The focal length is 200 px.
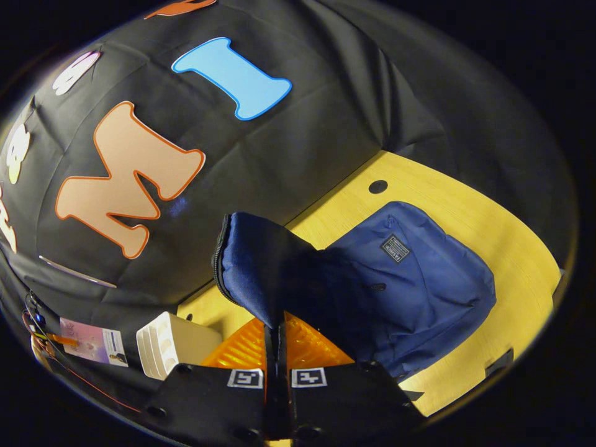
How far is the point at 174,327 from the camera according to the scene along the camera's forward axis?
1.053 ft

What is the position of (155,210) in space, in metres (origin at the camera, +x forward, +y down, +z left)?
(0.386, -0.038, 0.341)

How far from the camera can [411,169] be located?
1.592ft

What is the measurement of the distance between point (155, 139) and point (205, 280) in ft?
1.629

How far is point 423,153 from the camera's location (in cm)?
51.5

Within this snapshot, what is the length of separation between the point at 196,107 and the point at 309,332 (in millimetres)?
490

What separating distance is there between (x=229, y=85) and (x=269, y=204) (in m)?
0.367

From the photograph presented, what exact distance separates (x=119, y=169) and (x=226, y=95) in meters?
0.312

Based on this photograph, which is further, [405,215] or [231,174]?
[231,174]

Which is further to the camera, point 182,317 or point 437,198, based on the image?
point 182,317

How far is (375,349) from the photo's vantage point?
7.74 inches

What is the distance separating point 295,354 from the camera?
3.03 inches

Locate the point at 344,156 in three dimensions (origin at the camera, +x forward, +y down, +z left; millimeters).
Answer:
(530, -217, -136)

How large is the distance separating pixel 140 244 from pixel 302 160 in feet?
1.636

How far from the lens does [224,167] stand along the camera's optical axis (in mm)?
422

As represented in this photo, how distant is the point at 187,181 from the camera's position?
398mm

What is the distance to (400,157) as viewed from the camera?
544mm

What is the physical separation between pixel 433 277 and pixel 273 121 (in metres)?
0.473

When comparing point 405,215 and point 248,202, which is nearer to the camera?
point 405,215

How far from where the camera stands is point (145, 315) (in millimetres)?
508

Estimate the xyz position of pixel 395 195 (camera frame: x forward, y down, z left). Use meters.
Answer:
(0.457, -0.080, -0.250)
